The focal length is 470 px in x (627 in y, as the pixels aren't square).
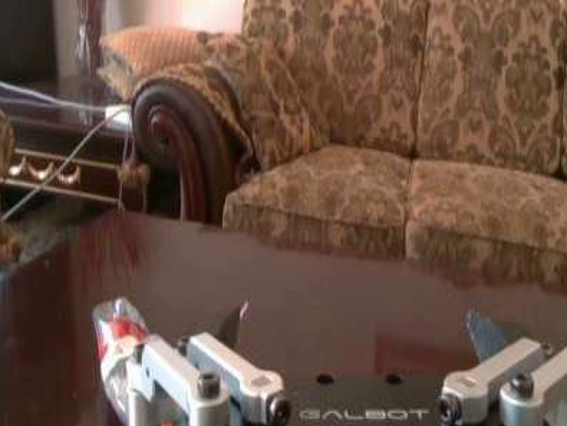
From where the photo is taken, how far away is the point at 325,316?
2.406ft

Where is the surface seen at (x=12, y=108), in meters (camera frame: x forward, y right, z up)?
(1.825, -1.016, 0.301)

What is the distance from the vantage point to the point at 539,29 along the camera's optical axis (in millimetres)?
1662

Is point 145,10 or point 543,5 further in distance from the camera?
point 145,10

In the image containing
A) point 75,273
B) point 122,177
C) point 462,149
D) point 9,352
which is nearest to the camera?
point 9,352

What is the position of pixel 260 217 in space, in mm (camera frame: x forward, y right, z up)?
(1388, -63, -6)

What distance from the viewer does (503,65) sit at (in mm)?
1699

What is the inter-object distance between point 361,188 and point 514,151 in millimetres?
727

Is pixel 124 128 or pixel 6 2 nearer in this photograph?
pixel 124 128

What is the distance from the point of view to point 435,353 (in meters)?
0.658

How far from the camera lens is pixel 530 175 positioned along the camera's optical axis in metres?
1.629

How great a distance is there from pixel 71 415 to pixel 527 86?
5.607ft

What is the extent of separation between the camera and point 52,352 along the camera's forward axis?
647 millimetres

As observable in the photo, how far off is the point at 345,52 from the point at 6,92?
1.379m

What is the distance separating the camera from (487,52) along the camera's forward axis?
1713mm

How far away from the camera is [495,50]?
1.703 meters

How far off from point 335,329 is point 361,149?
115.7 centimetres
